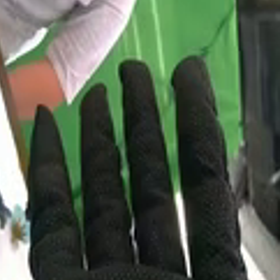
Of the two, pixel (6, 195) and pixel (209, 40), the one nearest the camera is pixel (6, 195).
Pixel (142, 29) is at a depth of 1157 mm.
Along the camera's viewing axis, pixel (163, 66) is 1193 mm out.
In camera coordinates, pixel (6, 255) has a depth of 333 mm.
